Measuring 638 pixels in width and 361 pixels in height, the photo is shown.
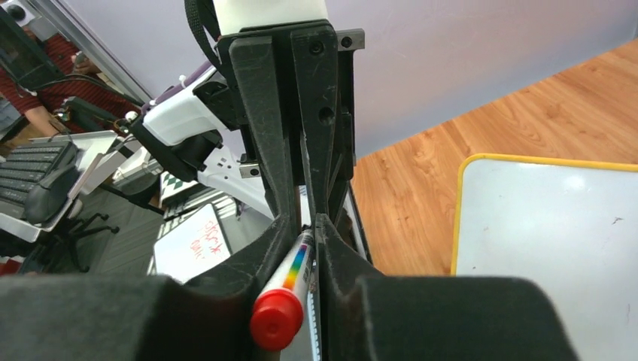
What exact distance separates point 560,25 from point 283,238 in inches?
33.49

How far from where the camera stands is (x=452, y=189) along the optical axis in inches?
24.65

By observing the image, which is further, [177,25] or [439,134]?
[439,134]

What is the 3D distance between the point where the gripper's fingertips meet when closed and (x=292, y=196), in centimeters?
1.6

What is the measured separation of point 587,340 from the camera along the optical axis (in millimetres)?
333

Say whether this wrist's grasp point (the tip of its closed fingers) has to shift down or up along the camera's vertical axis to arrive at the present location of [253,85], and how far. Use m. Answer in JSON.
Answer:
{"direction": "up", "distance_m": 0.066}

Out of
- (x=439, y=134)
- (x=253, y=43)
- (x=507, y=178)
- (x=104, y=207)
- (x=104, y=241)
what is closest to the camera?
(x=253, y=43)

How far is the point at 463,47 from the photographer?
2.259 feet

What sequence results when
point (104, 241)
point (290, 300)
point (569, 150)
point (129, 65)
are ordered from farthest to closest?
point (104, 241) > point (129, 65) > point (569, 150) > point (290, 300)

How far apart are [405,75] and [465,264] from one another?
47.0cm

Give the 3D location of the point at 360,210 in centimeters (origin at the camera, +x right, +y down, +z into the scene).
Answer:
(9.4, 6.8, 69.6)

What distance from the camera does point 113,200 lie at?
3.177m

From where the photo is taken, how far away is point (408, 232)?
60.9 cm

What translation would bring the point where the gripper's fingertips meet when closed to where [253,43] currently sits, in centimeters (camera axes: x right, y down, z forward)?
(-2.4, -8.4, 0.6)

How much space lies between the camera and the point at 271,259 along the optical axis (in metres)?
0.092

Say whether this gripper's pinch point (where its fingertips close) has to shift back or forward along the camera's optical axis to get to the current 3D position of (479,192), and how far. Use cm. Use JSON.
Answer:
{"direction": "forward", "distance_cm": 20.4}

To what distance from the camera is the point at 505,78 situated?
29.48 inches

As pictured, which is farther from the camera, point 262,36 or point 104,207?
point 104,207

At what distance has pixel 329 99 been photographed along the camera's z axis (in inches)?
6.37

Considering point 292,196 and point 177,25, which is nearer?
point 292,196

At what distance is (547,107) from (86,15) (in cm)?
89.7

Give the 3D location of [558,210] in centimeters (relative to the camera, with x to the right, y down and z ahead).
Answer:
(23.5, 3.1, 31.0)

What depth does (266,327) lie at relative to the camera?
0.064 meters

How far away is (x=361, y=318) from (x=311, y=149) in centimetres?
13.2

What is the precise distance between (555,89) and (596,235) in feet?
1.666

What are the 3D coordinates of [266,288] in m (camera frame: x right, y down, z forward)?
(-0.011, 0.025, 0.074)

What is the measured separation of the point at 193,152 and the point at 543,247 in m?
0.465
